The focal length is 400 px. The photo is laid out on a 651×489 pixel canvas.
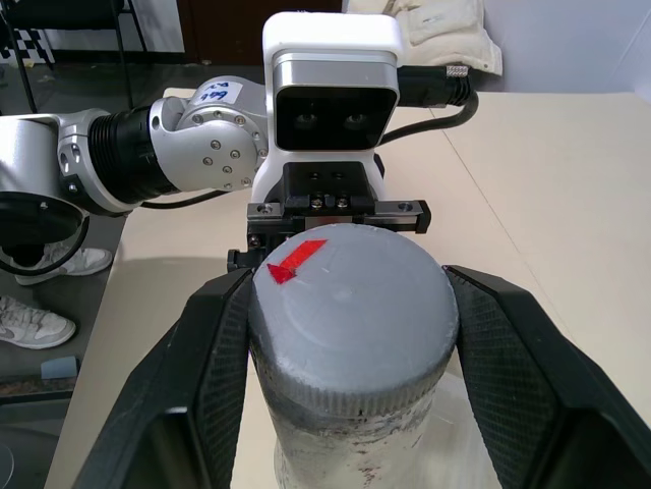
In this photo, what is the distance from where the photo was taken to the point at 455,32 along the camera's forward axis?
971mm

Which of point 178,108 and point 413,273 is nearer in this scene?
point 413,273

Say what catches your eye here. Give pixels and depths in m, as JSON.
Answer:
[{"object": "lid", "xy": [350, 317], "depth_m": 0.084}]

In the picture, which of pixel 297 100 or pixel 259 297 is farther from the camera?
pixel 297 100

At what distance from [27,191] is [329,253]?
8.46 inches

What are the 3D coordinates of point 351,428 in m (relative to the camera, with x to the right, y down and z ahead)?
(0.006, 0.037, 0.081)

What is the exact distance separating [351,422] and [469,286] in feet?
0.124

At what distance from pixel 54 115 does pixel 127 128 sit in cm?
4.9

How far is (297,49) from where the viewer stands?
0.126 m

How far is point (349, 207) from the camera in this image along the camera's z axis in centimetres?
15.5

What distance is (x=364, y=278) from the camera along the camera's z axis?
0.092 m

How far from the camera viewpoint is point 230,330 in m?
0.075

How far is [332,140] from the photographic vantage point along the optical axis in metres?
0.163

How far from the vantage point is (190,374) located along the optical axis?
0.200 ft

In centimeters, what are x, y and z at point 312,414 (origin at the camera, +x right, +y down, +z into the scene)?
(-0.2, 3.4, 8.0)

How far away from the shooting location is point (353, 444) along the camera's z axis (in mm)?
86

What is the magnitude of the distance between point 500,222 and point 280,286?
409 mm

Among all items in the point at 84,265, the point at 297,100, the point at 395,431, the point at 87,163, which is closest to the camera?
the point at 395,431
